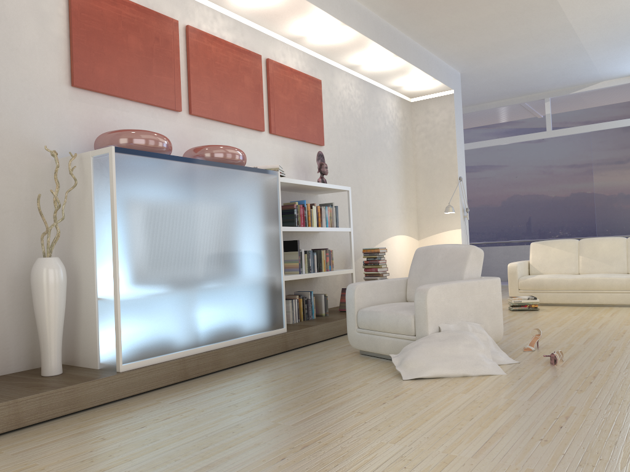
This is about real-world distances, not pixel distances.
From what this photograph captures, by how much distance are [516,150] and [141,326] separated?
45.1 ft

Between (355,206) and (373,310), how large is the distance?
3039 millimetres

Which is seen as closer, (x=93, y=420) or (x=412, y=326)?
(x=93, y=420)

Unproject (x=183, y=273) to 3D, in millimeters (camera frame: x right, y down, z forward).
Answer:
(-913, 259, 3791)

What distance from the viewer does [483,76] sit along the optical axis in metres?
8.92

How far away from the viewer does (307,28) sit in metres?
5.84

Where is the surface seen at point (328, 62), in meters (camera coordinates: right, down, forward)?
(0.17, -2.16, 6.79)

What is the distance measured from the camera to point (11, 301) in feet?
11.4

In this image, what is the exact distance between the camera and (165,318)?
3638 mm

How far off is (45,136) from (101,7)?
113 centimetres

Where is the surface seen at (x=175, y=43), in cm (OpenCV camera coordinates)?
(-120, -165, 468)

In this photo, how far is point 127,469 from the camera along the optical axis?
2.21m

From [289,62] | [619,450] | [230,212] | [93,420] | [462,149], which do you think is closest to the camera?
[619,450]

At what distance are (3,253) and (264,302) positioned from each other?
6.27ft

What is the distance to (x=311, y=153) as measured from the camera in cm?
637

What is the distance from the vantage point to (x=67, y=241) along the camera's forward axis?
3647mm

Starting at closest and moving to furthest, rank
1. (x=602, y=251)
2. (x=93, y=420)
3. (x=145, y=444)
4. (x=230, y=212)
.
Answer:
(x=145, y=444) < (x=93, y=420) < (x=230, y=212) < (x=602, y=251)

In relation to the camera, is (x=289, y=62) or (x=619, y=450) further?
(x=289, y=62)

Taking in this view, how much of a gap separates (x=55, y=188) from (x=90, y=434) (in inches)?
70.7

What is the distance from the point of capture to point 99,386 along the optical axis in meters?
3.18

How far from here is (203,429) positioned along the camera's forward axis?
2.67 meters

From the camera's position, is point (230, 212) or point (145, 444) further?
point (230, 212)

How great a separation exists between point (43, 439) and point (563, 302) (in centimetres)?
626
